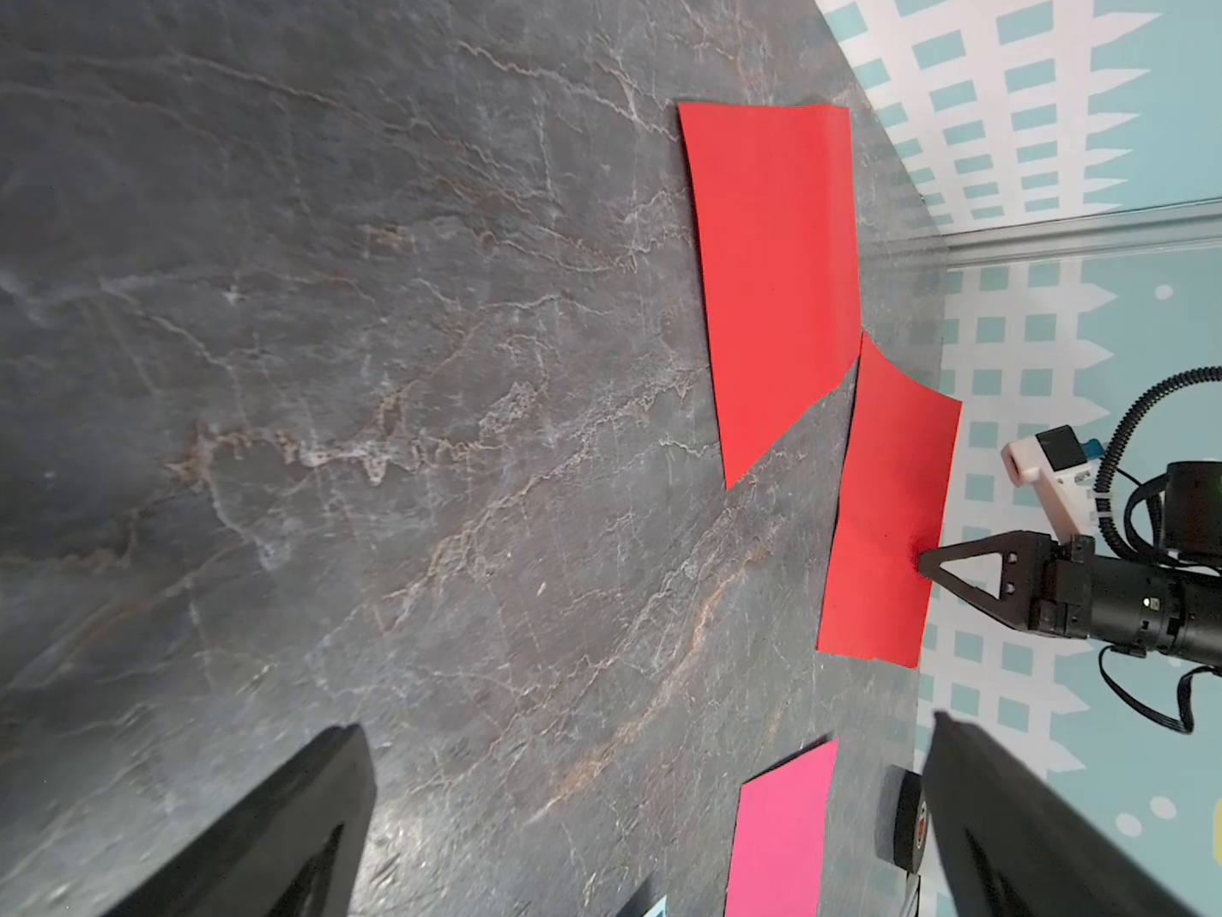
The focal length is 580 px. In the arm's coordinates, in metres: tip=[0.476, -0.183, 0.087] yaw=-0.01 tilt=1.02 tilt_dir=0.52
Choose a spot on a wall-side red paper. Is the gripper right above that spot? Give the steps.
Wall-side red paper: at (771, 158)
Where the gripper would land: (401, 665)
Offset right in the picture ≈ 0.187 m
Offset up in the picture ≈ 0.172 m
Picture right, in the arm's axes = (cos(yaw), sin(yaw)) = (cos(-0.01), sin(-0.01)) = (1.000, -0.010)
Picture up, in the arm's axes = (-sin(yaw), cos(yaw)) = (0.010, 1.000)
Move = offset right × picture right + offset up × picture up = 0.187 × (1.000, -0.010) + 0.172 × (0.010, 1.000) = (0.189, 0.170) m
New position = tip + move = (0.476, -0.183) + (0.189, 0.170) = (0.665, -0.013) m
Distance to move = √(0.189² + 0.170²) = 0.254 m
Lined up (within 0.02 m)? 0.254 ≥ 0.02, so no
